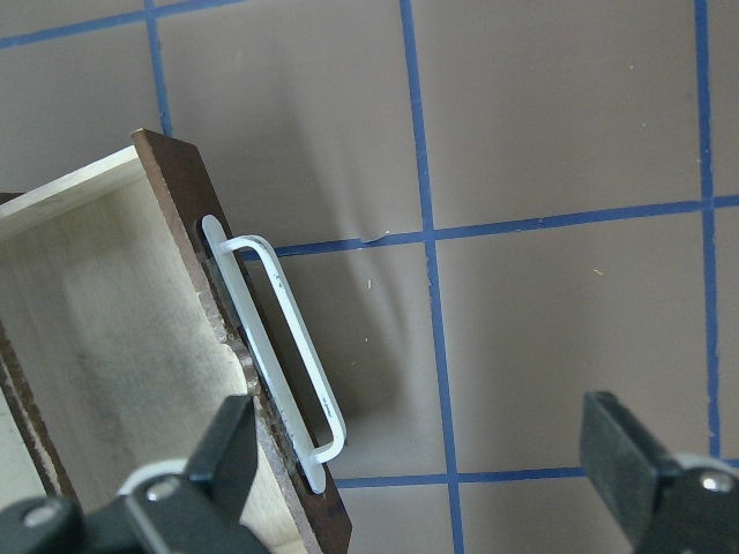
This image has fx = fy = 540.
From the viewpoint of this photo, the spot at (37,427) is 33.4 cm away.
Of the spot at (16,254) and the spot at (155,34), the one farther from the camera is the spot at (155,34).
Of the spot at (216,53) and the spot at (19,391), the one sitting further away is the spot at (216,53).
The camera depth at the spot at (345,285) is 50.6 cm.
Looking through the camera, the spot at (642,109) is about 45.2 cm away.
The distance from the spot at (642,109) to the spot at (345,285) is 29.8 cm.
